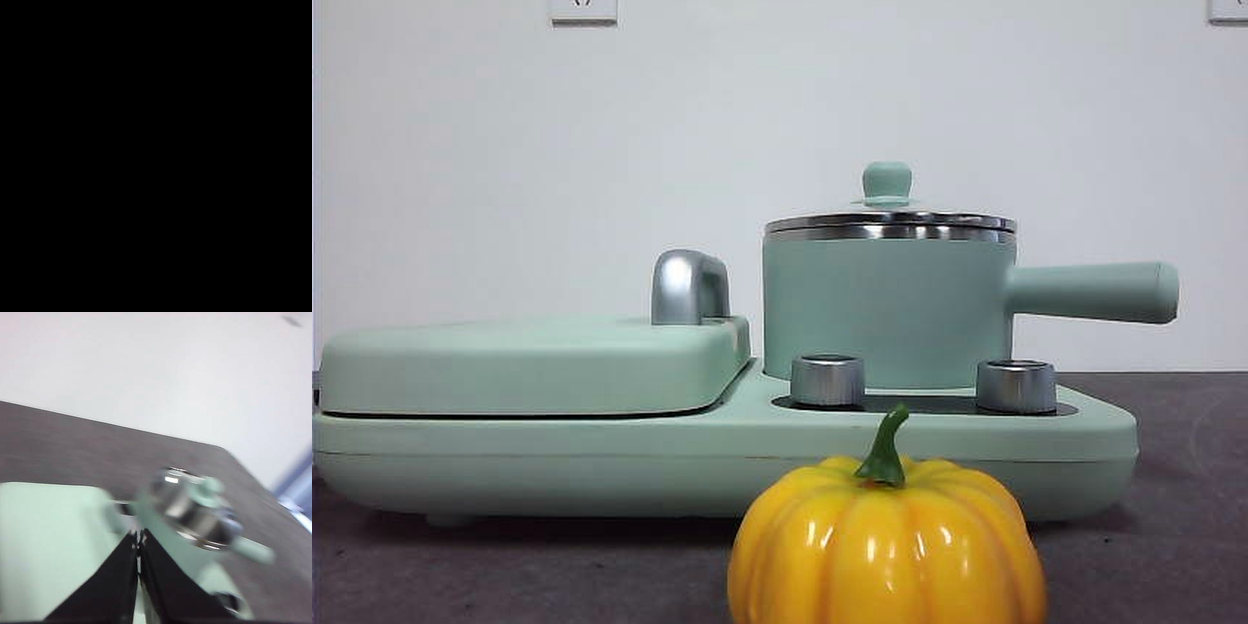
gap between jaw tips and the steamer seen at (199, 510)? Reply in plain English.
293 millimeters from the fingertips.

